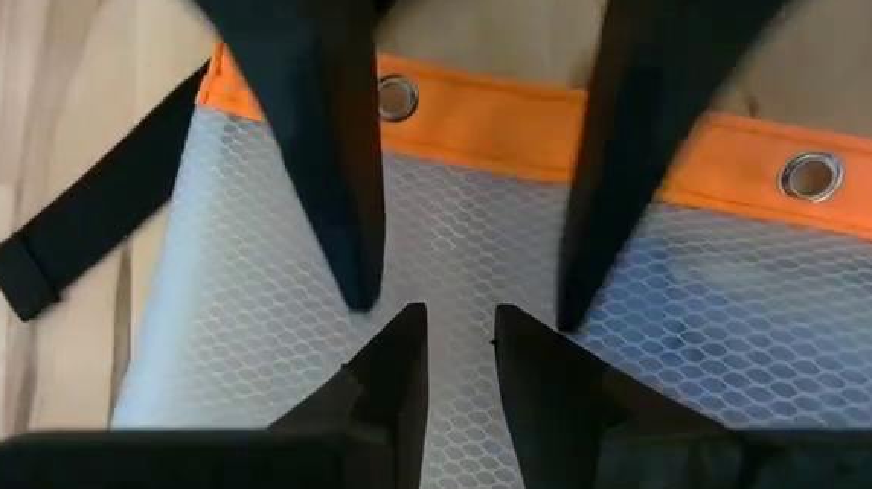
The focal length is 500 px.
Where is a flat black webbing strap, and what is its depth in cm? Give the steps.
Pixel: (76, 221)
Edge pixels: (3, 294), (186, 133)
Size in the image = sqrt((186 - 3)^2 + (294 - 133)^2) = 244 px
Real size: about 8.0 cm
Distance from the camera = focal length * real size / size in the image = 500 * 8.0 / 244 = 16.4 cm
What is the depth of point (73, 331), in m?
0.15
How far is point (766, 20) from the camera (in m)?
0.06
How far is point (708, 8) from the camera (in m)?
0.06
